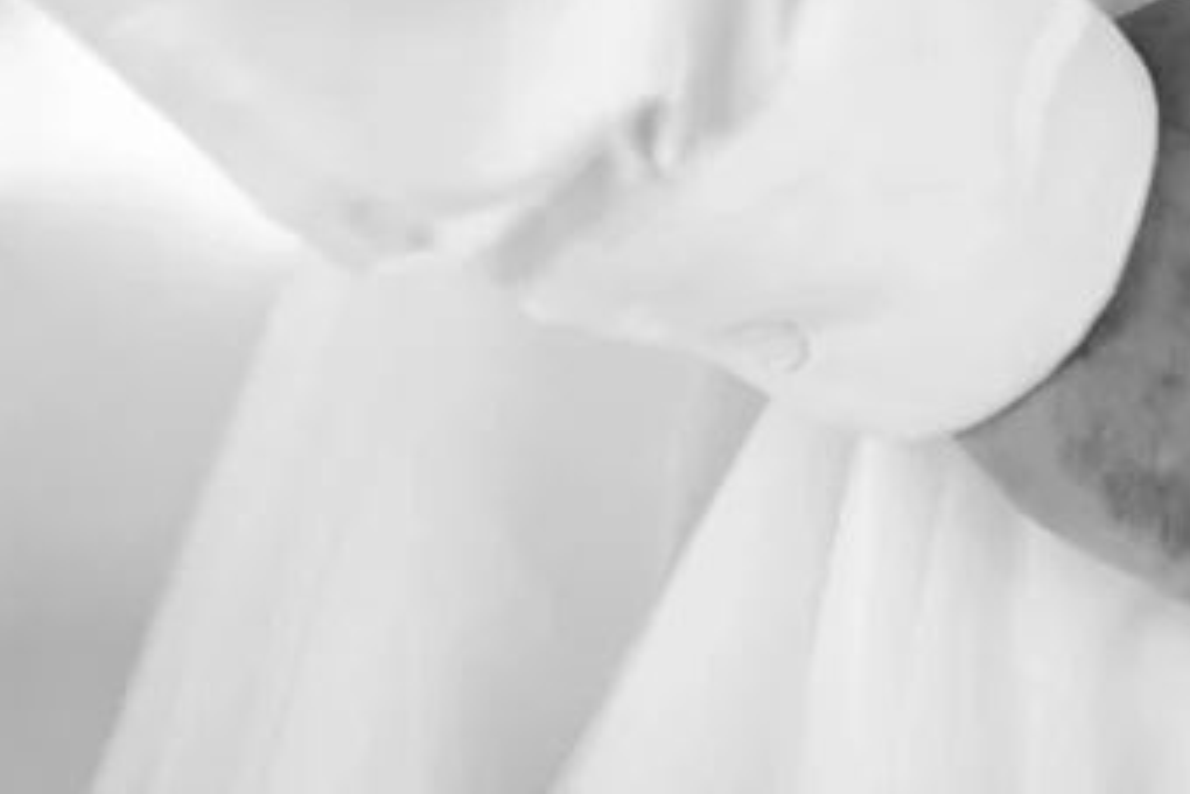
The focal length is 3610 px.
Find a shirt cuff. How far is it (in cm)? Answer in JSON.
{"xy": [890, 190], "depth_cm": 69.9}
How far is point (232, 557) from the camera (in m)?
0.797
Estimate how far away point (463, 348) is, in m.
0.796
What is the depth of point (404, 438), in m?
0.780
